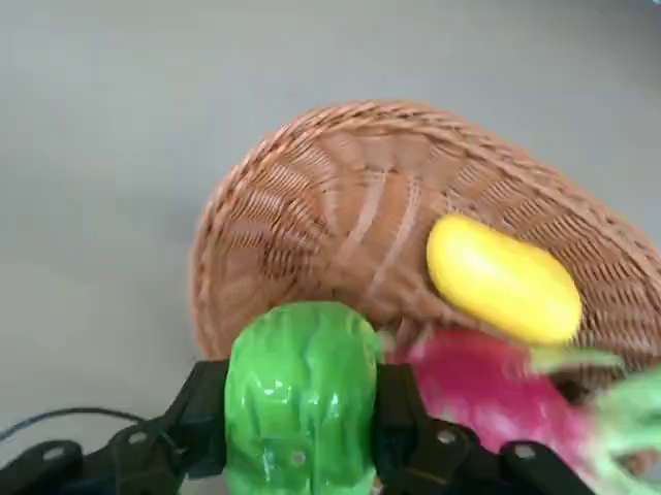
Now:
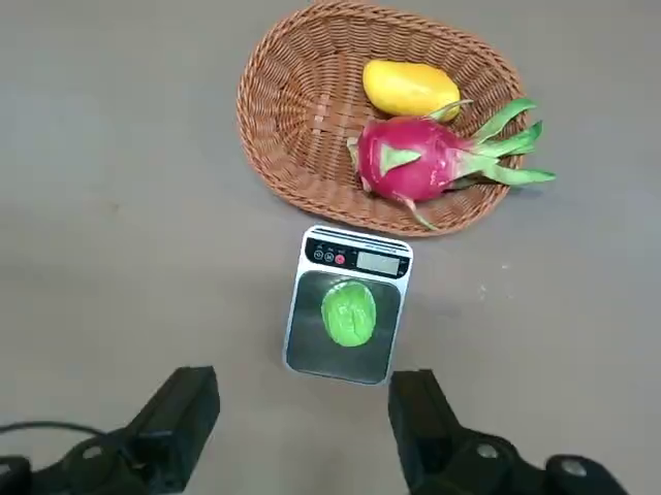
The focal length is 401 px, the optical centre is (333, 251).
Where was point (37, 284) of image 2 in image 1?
out of view
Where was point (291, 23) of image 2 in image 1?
[334, 122]
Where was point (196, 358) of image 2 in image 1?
out of view
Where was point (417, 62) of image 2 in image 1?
[520, 230]
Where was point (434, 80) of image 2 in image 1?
[551, 288]
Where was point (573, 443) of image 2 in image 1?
out of view
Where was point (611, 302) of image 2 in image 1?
out of view
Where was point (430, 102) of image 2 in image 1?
[534, 322]
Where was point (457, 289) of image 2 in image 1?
out of view
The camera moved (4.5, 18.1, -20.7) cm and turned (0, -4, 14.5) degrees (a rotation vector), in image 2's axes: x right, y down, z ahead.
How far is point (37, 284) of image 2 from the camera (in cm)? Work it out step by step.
Match in image 1: out of view, so can't triangulate
Estimated depth ~ 56.5 cm
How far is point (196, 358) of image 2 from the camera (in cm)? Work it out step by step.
Match in image 1: out of view, so can't triangulate
Estimated depth ~ 57.1 cm
